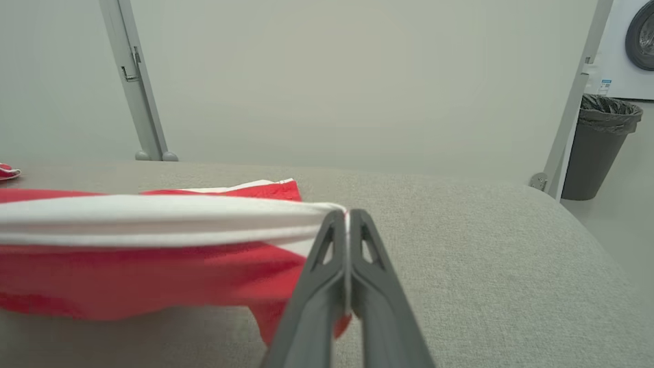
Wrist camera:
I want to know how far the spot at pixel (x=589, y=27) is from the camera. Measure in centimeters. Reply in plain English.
The range from the camera to the spot at pixel (x=589, y=27) is 62.1cm.
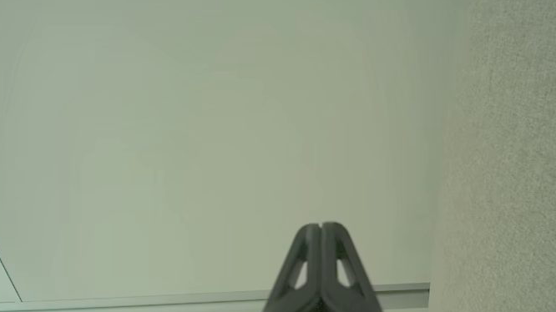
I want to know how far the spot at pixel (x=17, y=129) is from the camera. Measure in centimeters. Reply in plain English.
The range from the camera to the spot at pixel (x=17, y=129) is 77.4cm.
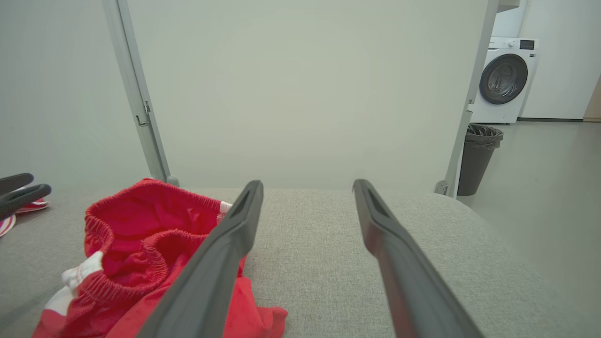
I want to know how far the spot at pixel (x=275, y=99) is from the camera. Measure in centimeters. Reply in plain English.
The range from the camera to the spot at pixel (x=275, y=99) is 66.9cm.
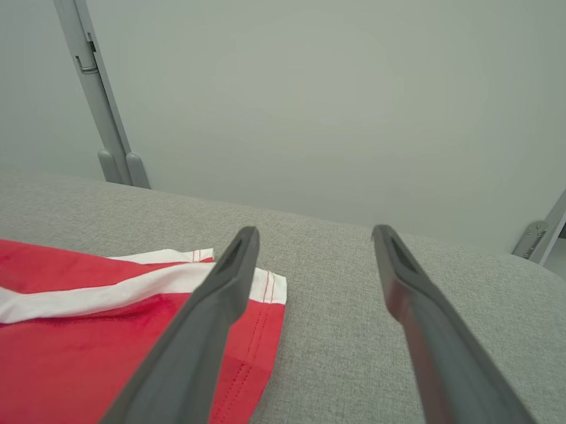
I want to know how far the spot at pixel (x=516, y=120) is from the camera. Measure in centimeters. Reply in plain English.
The range from the camera to the spot at pixel (x=516, y=120) is 44.7cm.
